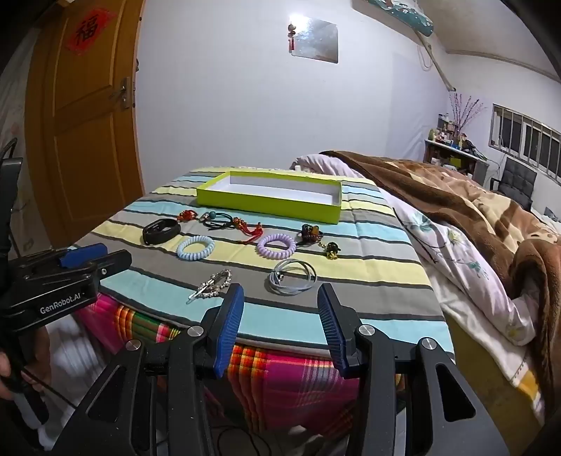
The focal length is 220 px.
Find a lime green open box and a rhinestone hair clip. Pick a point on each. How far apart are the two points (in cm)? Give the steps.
Lime green open box: pixel (270, 200), depth ≈ 36.4 cm
Rhinestone hair clip: pixel (212, 282), depth ≈ 22.8 cm
Offset in the image plane ≈ 12.7 cm
Depth offset = 36.4 - 22.8 = 13.6 cm
Straight-line distance = sqrt(offset in the image plane^2 + depth offset^2) = sqrt(12.7^2 + 13.6^2) = 18.6 cm
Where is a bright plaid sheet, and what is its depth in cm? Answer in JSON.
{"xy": [281, 386], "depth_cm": 14.2}
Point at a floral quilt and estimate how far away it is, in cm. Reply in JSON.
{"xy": [456, 260], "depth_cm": 36.8}
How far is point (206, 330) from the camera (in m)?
0.077
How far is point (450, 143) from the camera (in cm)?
170.1
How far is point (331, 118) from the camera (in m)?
1.471
